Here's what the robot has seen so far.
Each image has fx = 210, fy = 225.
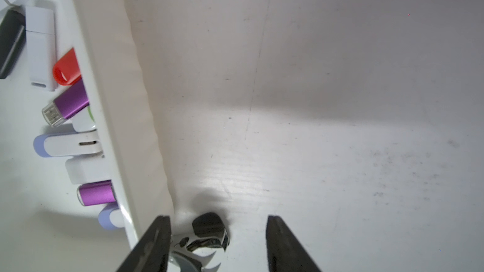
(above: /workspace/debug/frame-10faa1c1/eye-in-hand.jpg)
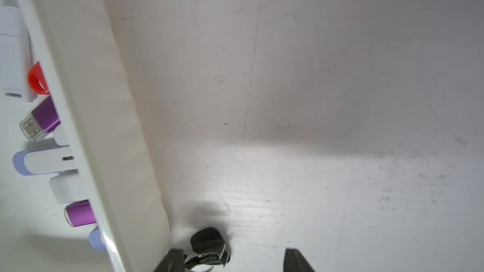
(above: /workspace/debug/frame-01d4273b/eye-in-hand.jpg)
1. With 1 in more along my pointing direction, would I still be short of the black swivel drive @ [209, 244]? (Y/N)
Y.
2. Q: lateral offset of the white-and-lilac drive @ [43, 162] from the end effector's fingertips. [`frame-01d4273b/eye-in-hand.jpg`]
For the white-and-lilac drive @ [43, 162]: 5.2 in to the left.
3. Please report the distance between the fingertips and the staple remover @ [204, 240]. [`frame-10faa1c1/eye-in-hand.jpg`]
3.0 in in a straight line.
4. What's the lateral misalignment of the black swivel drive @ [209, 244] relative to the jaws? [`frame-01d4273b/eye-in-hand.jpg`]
I'd say 0.5 in to the left.
